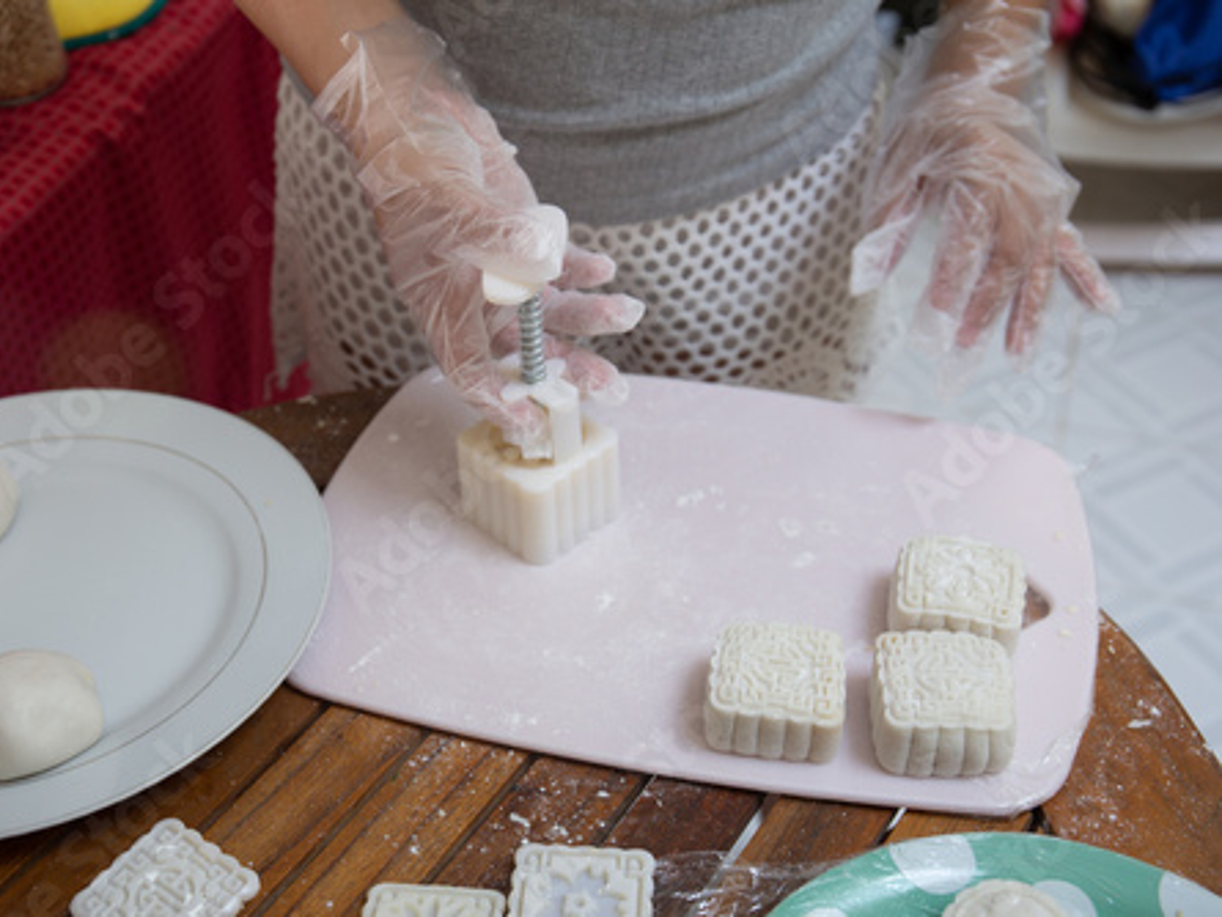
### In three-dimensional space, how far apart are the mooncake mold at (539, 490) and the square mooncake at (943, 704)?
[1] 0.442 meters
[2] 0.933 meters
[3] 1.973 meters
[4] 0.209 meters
[4]

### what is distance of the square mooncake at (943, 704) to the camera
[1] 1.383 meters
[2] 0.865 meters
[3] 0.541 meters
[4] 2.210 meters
[2]

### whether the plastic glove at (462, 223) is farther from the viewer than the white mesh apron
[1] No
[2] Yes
[1]

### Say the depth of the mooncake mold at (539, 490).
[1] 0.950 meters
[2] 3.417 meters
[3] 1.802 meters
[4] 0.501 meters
[1]

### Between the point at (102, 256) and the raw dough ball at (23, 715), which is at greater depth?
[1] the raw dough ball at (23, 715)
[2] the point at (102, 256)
[2]

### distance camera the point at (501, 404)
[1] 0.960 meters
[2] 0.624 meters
[1]

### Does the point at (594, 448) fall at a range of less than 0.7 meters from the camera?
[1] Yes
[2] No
[2]

